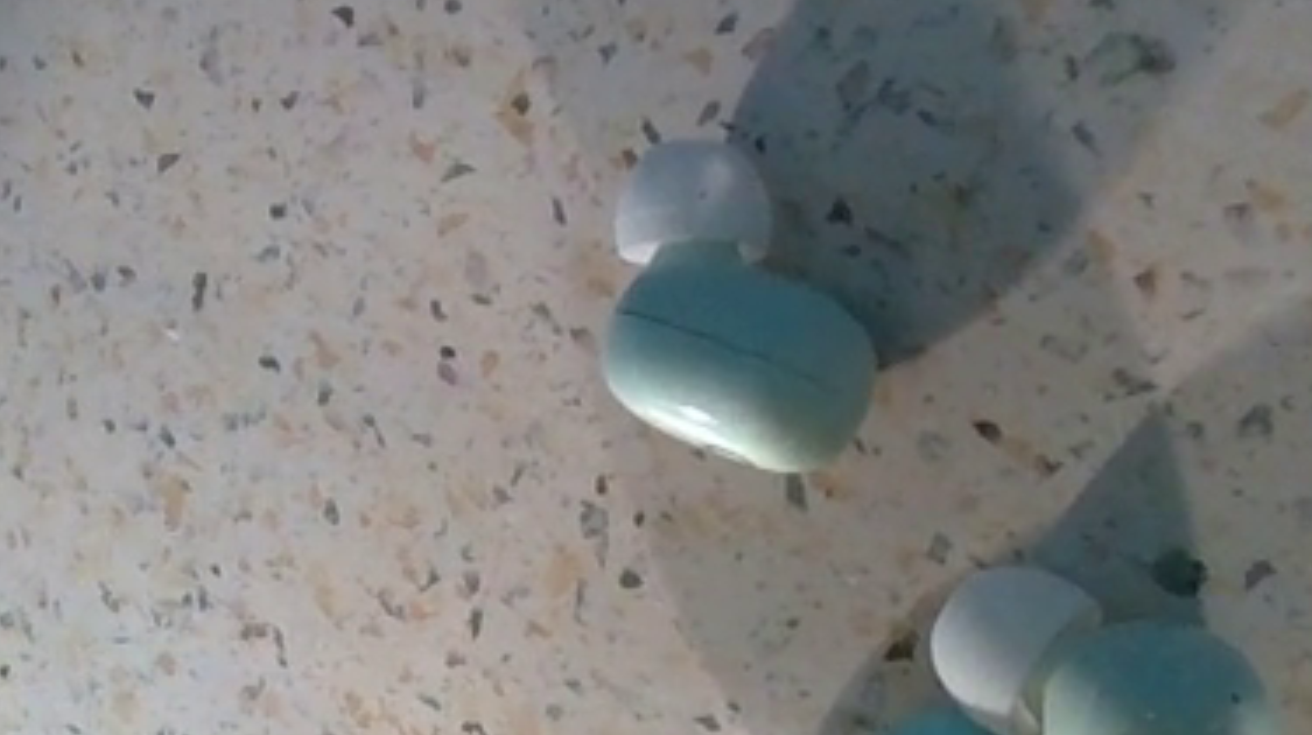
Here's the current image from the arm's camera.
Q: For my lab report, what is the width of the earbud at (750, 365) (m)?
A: 0.015 metres.
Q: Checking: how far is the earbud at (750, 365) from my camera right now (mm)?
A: 98 millimetres.
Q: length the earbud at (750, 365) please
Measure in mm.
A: 26 millimetres.
